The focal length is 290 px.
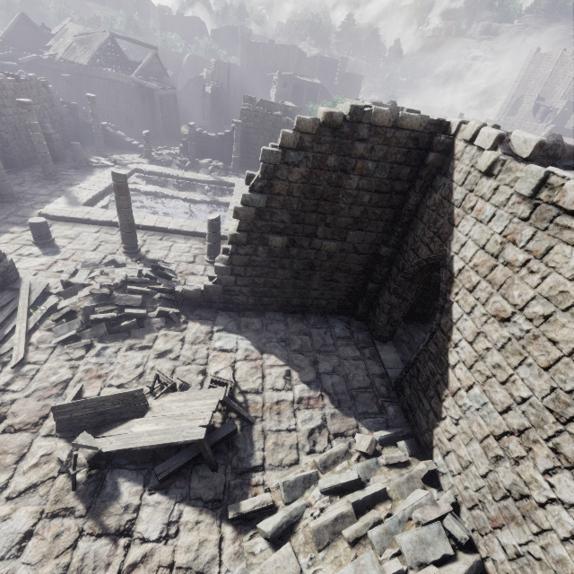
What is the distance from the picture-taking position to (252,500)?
5781 mm

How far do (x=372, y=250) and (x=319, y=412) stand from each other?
17.4ft

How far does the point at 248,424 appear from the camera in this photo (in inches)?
288

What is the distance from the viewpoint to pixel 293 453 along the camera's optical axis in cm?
691

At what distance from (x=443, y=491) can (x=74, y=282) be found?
38.6 feet

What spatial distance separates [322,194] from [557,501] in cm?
771

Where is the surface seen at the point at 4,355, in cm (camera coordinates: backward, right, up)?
(-761, -750, -182)

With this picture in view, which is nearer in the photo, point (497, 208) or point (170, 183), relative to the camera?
point (497, 208)

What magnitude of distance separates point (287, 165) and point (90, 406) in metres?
7.61

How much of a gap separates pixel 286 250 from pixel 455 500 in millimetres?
7470

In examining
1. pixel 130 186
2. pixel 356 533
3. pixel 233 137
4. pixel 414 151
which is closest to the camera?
pixel 356 533

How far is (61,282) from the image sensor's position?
9328 millimetres

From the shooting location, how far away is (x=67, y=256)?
37.2ft

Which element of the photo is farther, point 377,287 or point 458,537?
point 377,287

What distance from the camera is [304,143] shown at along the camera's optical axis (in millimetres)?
7500

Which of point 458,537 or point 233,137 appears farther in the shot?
point 233,137

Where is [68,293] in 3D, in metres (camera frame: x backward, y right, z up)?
(-9.27, -7.05, -0.22)

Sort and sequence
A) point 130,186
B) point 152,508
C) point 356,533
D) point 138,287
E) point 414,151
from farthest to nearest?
point 130,186 > point 138,287 > point 414,151 > point 152,508 > point 356,533

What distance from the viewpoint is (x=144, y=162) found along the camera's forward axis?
21203 millimetres

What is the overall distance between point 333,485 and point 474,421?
3165mm

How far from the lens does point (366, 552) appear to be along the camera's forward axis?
488 cm

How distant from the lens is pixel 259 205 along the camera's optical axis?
833 cm

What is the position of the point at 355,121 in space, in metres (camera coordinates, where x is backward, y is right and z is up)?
(-7.18, 1.72, 4.14)
